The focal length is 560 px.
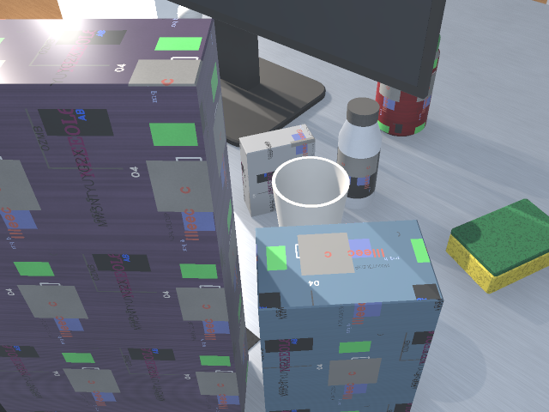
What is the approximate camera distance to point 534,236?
50.6 centimetres

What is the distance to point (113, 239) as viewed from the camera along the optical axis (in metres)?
0.276

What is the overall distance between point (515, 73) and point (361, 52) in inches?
12.70

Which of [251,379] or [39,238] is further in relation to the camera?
[251,379]

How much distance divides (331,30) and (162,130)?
39.0cm

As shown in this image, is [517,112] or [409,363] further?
[517,112]

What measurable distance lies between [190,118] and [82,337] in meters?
0.183

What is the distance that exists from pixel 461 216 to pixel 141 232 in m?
0.394

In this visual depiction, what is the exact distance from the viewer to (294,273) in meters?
0.310

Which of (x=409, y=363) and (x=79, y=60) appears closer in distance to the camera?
(x=79, y=60)

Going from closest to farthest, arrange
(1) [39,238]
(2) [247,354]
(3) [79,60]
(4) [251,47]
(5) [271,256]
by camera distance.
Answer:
(3) [79,60], (1) [39,238], (5) [271,256], (2) [247,354], (4) [251,47]

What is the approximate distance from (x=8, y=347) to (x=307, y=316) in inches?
7.67

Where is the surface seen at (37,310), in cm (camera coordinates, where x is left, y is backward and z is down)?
(13.7, -32.1, 6.0)

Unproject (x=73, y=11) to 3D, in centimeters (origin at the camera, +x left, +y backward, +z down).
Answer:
(63.9, -176.2, -61.7)

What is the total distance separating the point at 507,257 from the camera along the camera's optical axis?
488 millimetres

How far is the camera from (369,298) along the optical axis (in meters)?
0.297

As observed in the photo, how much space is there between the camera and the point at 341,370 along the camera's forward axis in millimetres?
339

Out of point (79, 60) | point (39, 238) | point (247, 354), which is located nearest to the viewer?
point (79, 60)

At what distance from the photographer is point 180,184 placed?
0.249 m

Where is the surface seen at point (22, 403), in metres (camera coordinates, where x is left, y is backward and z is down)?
(0.183, -0.402, 0.143)

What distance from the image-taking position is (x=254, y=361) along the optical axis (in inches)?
17.91

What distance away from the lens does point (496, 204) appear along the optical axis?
0.582 metres

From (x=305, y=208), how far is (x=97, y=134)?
0.234 m
